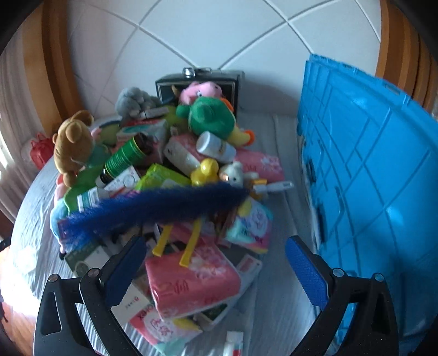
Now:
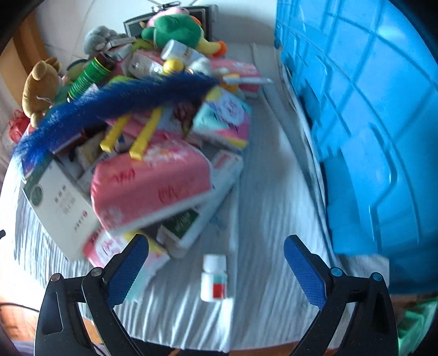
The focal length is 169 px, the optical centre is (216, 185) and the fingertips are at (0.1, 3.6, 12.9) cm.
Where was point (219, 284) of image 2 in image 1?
[237, 349]
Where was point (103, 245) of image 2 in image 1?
[152, 322]
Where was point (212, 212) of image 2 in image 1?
[236, 301]
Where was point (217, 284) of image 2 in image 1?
[236, 349]
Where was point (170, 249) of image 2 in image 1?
[202, 325]
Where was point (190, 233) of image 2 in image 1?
[219, 316]
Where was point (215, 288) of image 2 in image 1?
[234, 352]
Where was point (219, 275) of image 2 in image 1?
[237, 344]
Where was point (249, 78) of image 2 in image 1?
[274, 184]
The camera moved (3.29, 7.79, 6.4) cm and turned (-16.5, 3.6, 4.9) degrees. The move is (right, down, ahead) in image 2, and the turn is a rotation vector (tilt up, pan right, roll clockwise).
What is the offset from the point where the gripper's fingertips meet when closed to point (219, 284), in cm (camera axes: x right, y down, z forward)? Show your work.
Same point in image 1: (237, 349)
Lens distortion: too large to triangulate
Depth: about 14.9 cm
Right of the camera: about 0.3 cm
Down from the camera: about 9.9 cm
Offset = (right, down, depth) - fingertips = (0.3, 9.9, 14.9) - (0.1, 3.6, 12.9) = (0.2, 6.3, 2.0) cm
Would the fingertips close on that exact spot? no
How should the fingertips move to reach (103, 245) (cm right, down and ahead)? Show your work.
Same point in image 1: (152, 322)
Lens distortion: too large to triangulate
Depth: about 13.9 cm
Right of the camera: about -11.8 cm
Down from the camera: about 6.2 cm
Offset = (right, down, depth) - fingertips = (-11.8, 6.2, 13.9) - (0.1, 3.6, 12.9) = (-11.9, 2.6, 1.0) cm
Would the fingertips close on that exact spot? no
